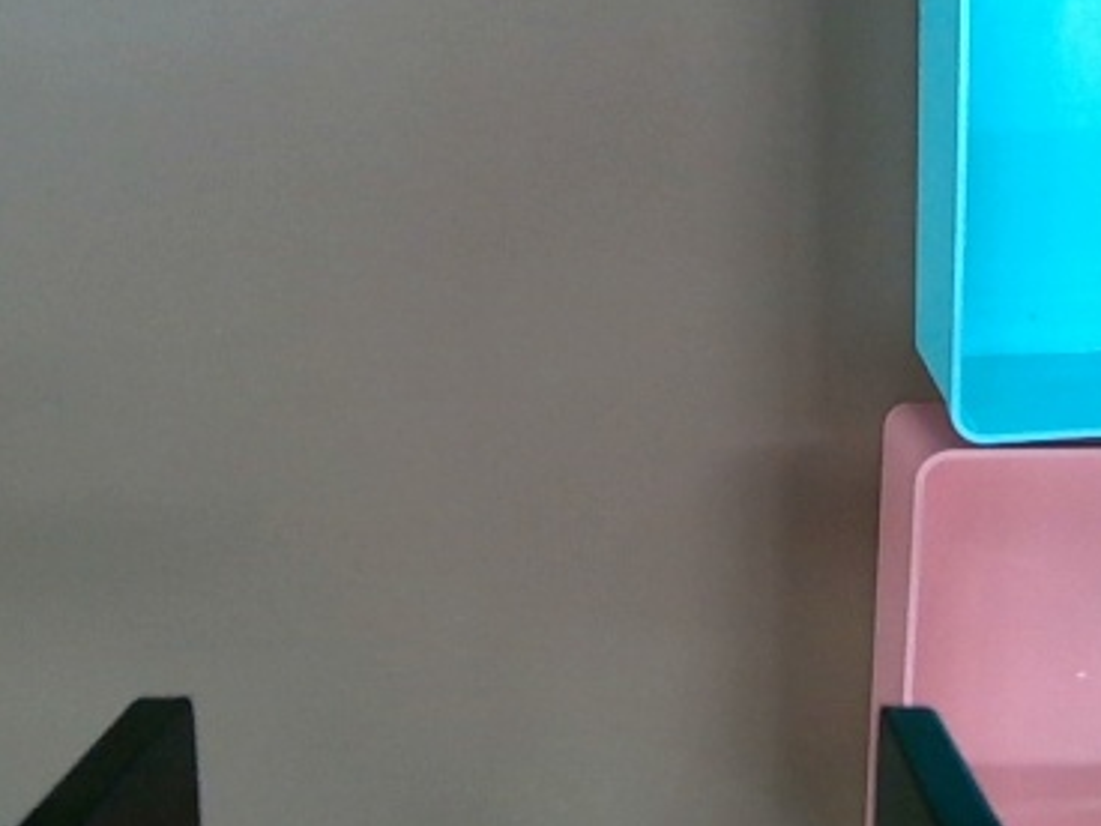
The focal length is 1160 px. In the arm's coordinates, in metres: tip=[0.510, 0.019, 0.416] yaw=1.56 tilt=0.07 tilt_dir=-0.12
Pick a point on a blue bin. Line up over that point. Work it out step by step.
Blue bin: at (949, 37)
Where the gripper would land: (598, 289)
Error right in the picture ≈ 0.136 m
Error up in the picture ≈ 0.106 m
Picture right, in the arm's axes = (cos(yaw), sin(yaw)) = (cos(1.56), sin(1.56)) = (0.011, 1.000)
Picture up, in the arm's axes = (-sin(yaw), cos(yaw)) = (-1.000, 0.011)
Move = error right * picture right + error up * picture up = 0.136 * (0.011, 1.000) + 0.106 * (-1.000, 0.011) = (-0.105, 0.137) m
New position = tip + move = (0.510, 0.019) + (-0.105, 0.137) = (0.405, 0.156) m
Length of the move = sqrt((-0.105)^2 + 0.137^2) = 0.173 m
Lined up before moving (within 0.02 m)? 0.173 >= 0.02, so no
